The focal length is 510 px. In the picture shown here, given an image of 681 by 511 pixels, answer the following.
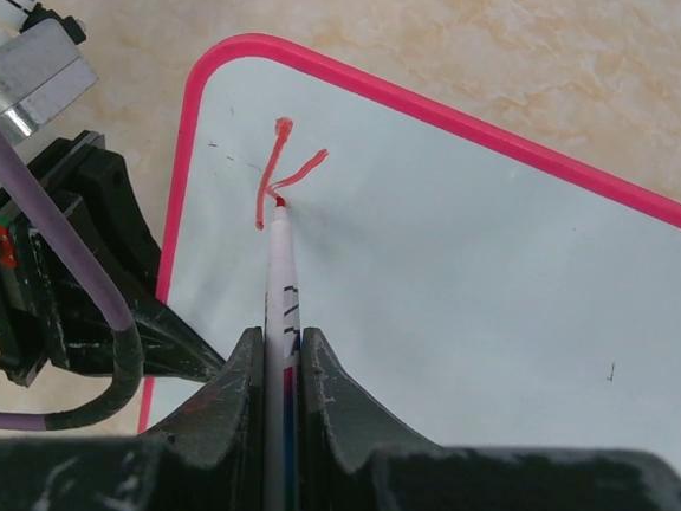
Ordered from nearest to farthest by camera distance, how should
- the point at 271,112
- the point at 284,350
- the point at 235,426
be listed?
1. the point at 235,426
2. the point at 284,350
3. the point at 271,112

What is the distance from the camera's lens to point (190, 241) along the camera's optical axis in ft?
0.673

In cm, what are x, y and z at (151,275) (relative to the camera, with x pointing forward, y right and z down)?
(23.4, -8.9, 0.9)

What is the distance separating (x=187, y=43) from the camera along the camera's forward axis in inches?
15.44

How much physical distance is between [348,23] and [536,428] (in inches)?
12.78

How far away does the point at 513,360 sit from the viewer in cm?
22.6

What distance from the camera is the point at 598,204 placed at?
16.8 cm

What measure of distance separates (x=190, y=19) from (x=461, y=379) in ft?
1.101

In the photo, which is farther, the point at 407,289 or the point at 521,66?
the point at 521,66

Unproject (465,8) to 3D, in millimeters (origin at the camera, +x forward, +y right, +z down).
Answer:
(425, 100, -200)

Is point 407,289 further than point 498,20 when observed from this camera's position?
No

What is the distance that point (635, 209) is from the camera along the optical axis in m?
0.164

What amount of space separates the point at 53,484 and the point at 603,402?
24.7cm

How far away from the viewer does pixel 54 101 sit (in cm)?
15.4

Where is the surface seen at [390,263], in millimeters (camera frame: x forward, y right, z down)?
(201, 19, 3)

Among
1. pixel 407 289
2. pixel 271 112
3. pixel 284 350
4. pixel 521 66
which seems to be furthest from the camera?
pixel 521 66

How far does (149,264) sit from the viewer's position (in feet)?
0.762

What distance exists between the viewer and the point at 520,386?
0.235 metres

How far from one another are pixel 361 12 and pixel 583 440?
0.341 metres

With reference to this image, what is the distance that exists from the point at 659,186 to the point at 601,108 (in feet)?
0.256

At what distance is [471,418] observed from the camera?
255 millimetres

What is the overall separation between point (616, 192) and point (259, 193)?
4.56 inches

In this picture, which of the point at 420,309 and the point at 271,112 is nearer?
the point at 271,112
